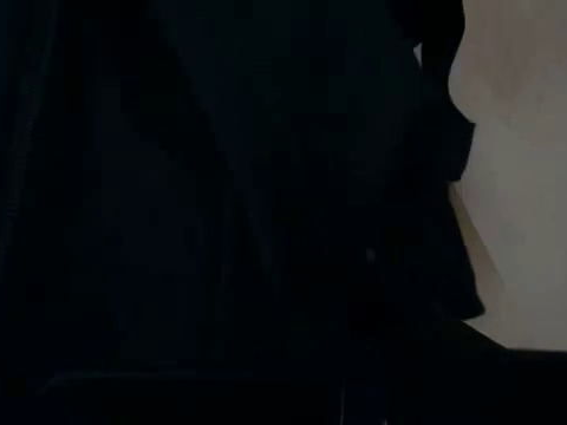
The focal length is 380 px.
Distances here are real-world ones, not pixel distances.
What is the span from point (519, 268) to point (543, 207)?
1.52 inches

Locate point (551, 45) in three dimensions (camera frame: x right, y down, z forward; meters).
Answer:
(0.167, -0.105, 0.226)

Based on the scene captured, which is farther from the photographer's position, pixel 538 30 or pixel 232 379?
pixel 538 30

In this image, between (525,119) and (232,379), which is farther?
(525,119)

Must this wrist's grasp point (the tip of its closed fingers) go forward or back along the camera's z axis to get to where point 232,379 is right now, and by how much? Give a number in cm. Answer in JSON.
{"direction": "back", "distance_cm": 7.3}

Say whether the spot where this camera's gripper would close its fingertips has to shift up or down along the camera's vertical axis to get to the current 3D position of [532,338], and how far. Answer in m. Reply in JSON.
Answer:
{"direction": "down", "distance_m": 0.044}

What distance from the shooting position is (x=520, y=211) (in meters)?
0.207

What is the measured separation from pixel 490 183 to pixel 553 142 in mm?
43

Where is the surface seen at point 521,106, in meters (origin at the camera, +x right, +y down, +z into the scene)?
(0.146, -0.065, 0.223)

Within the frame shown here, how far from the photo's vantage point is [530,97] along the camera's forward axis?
0.222 m

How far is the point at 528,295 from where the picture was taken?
191 mm

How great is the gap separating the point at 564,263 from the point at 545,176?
0.168ft

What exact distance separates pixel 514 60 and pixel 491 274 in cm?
13.8

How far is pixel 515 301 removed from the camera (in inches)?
7.57

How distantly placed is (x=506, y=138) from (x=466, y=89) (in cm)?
4.2

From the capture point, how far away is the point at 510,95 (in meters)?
0.227

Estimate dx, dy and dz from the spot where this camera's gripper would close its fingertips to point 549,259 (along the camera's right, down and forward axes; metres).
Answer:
(0.125, 0.005, 0.085)

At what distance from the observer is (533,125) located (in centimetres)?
21.8

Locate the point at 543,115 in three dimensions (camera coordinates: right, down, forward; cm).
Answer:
(15.6, -5.9, 21.7)

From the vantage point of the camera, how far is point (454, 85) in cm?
24.1

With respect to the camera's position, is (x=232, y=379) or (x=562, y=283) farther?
(x=562, y=283)

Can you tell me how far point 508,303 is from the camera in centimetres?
19.3

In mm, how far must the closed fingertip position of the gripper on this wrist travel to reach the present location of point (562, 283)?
151

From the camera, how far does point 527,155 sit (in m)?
0.214
